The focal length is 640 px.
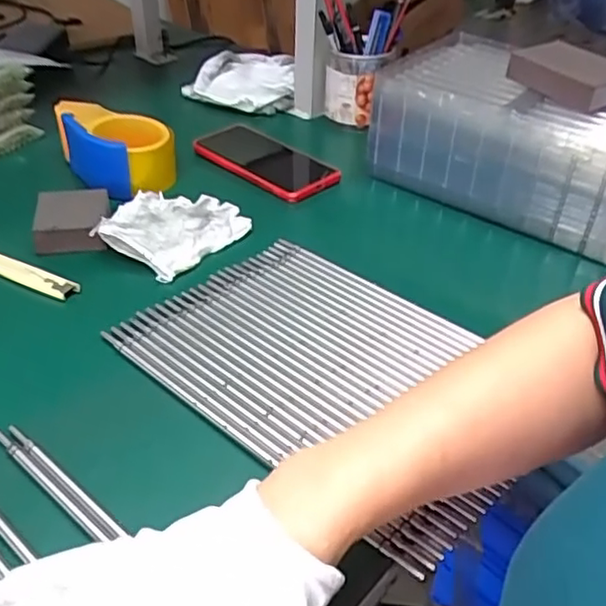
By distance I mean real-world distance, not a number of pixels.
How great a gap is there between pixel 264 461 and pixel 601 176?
1.224ft

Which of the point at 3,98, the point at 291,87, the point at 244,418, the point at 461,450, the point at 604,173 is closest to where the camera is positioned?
the point at 461,450

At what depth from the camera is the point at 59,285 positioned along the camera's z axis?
0.503 m

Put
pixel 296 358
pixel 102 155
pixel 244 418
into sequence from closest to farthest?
1. pixel 244 418
2. pixel 296 358
3. pixel 102 155

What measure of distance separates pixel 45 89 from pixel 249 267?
0.325 metres

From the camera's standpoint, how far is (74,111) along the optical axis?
0.632 m

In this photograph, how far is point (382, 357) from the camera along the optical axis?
45.4cm

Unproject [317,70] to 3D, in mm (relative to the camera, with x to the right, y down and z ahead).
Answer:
(17, -266, 732)

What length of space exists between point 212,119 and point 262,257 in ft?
1.076

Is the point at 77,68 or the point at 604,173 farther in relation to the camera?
the point at 77,68

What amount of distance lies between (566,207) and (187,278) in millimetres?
334

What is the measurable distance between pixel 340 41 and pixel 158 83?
0.868 ft

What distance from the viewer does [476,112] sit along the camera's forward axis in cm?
58.0

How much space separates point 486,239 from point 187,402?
0.341 meters

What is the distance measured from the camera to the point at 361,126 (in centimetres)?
77.0

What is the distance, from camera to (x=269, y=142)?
73.5cm

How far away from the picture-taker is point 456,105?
584 millimetres

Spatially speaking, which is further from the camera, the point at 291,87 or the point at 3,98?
the point at 291,87

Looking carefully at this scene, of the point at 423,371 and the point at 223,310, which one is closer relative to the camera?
the point at 423,371

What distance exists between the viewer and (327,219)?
64.2 centimetres

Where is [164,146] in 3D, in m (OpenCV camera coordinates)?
(-0.132, -0.149, 0.608)

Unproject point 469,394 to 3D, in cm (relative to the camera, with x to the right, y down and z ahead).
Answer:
(8.3, 4.6, 31.9)

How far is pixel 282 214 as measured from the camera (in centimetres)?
62.4
